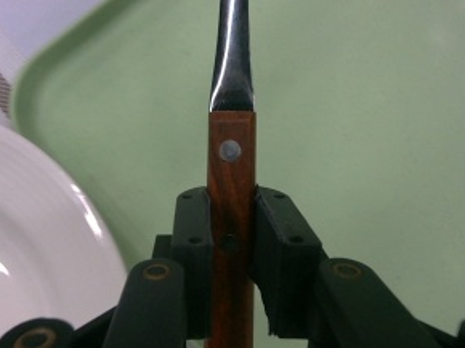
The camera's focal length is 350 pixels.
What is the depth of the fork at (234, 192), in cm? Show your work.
Actual span ≈ 1.2 cm
Endpoints: (207, 192), (253, 192)
Span in pixels = 253 - 207 = 46 px
Depth = focal length · actual span / span in pixels = 350 · 1.2 / 46 = 9.1 cm
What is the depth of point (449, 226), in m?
0.188
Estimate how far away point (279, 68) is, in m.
0.192
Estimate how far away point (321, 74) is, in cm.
19.4
